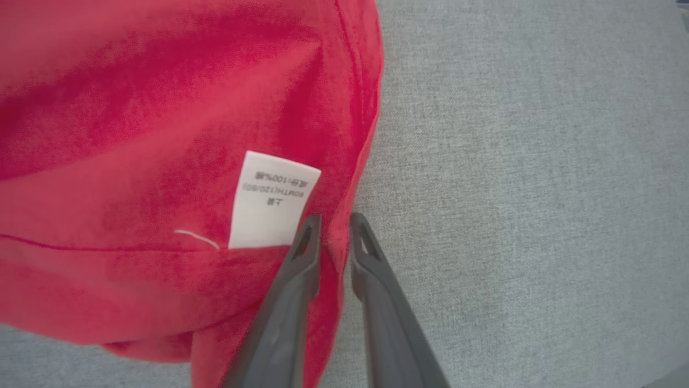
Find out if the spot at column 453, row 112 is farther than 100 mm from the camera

Yes.

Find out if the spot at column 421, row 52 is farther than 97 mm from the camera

Yes.

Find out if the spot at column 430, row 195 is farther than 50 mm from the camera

Yes.

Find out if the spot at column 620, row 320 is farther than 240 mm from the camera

No.

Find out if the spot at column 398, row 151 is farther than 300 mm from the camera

No.

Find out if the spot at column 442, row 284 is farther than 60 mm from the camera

Yes.

